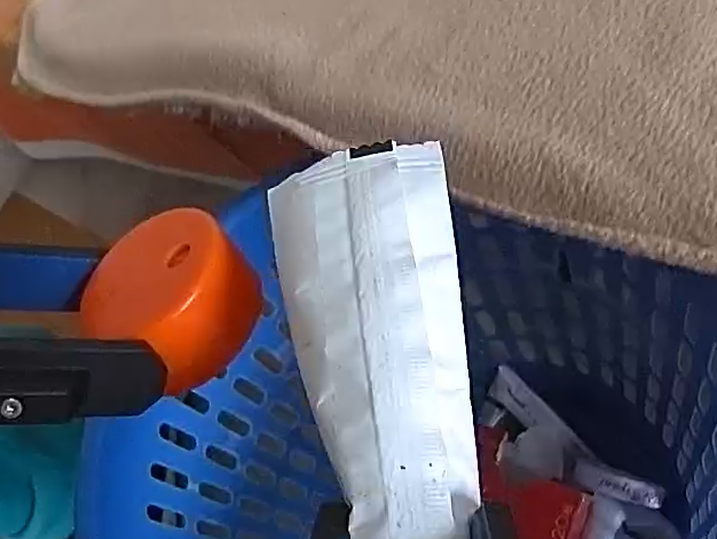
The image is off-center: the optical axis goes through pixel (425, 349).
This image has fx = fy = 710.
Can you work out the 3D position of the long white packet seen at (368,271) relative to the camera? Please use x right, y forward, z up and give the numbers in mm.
(-9, 140, 14)
